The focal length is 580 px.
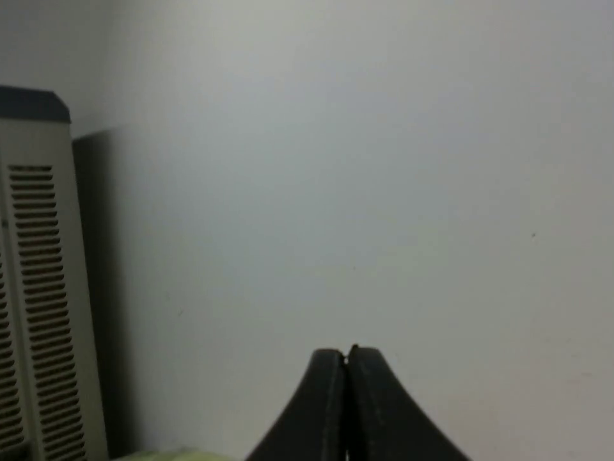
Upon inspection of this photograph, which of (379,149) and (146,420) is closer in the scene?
(379,149)

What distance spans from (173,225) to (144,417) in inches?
17.35

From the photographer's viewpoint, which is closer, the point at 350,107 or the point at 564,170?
the point at 564,170

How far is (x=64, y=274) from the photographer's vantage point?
4.012 ft

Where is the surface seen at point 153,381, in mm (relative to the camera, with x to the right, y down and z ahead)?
(-319, 316, 1222)

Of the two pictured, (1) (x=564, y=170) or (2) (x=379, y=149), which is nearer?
(1) (x=564, y=170)

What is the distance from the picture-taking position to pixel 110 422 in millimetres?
1349

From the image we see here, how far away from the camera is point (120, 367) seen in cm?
130.8

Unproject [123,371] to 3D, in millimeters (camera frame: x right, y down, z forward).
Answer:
(-407, 313, 1301)

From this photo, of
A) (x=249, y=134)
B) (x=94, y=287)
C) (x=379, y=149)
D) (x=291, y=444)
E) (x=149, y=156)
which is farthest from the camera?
(x=94, y=287)

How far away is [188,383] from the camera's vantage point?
1.139 m

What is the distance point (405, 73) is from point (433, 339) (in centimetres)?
34.7

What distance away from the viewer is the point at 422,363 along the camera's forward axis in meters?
0.771

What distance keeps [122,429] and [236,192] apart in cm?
67.6

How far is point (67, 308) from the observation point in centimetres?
121.2

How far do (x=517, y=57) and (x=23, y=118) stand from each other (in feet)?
3.269

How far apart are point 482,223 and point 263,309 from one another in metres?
0.421

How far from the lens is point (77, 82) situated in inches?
52.30

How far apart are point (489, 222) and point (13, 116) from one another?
3.233 feet

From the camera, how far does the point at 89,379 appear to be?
122.0 cm

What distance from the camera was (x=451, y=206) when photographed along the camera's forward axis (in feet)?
2.349

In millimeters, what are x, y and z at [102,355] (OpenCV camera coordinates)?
(-472, 289, 1356)

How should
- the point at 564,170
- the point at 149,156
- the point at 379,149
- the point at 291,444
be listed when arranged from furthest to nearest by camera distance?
the point at 149,156
the point at 379,149
the point at 564,170
the point at 291,444
